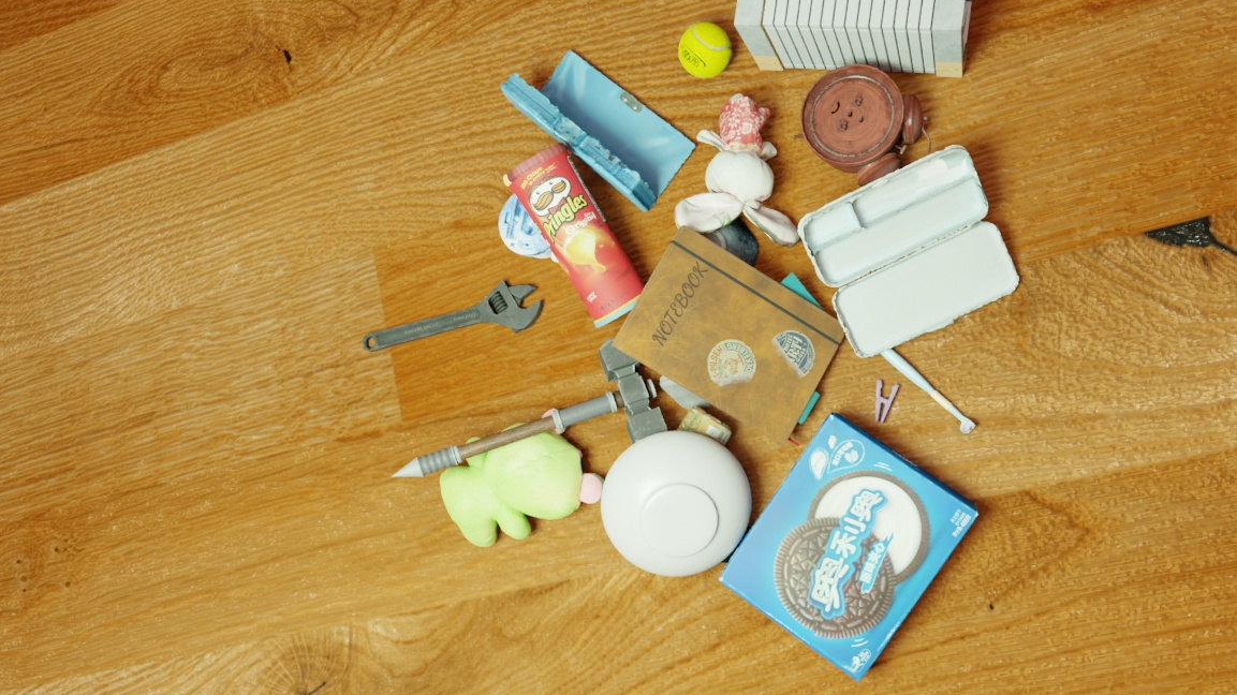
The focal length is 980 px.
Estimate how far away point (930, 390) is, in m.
1.132
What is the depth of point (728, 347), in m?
1.137
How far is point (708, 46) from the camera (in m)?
1.188
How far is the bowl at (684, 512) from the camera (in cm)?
112.8
